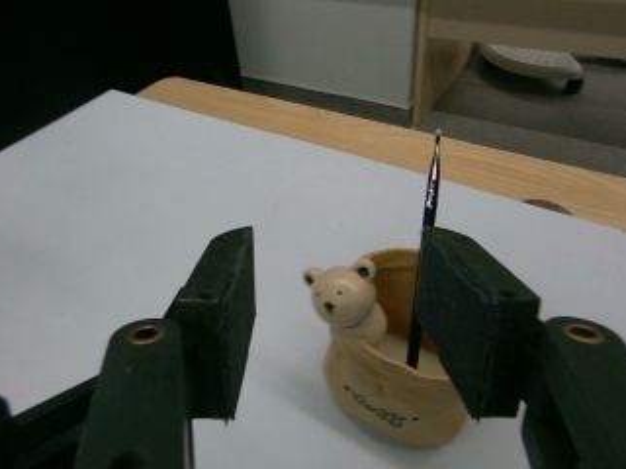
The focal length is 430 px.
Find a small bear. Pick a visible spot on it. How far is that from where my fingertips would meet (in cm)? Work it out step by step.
Where the fingertips would meet: pixel (335, 259), depth ≈ 11.2 cm
Small bear: pixel (345, 299), depth ≈ 17.1 cm
Forward = object depth - fingertip depth = 17.1 - 11.2 = 5.9 cm
Right of the fingertips ≈ 0.9 cm
Down from the fingertips ≈ 2.0 cm
Distance = sqrt(forward^2 + right^2 + down^2) = sqrt(5.9^2 + 0.9^2 + 2.0^2) = 6.3 cm
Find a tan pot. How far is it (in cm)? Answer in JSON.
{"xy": [402, 397], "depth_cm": 18.4}
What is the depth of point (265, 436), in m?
0.232
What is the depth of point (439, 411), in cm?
18.5
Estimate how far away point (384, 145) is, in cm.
45.0
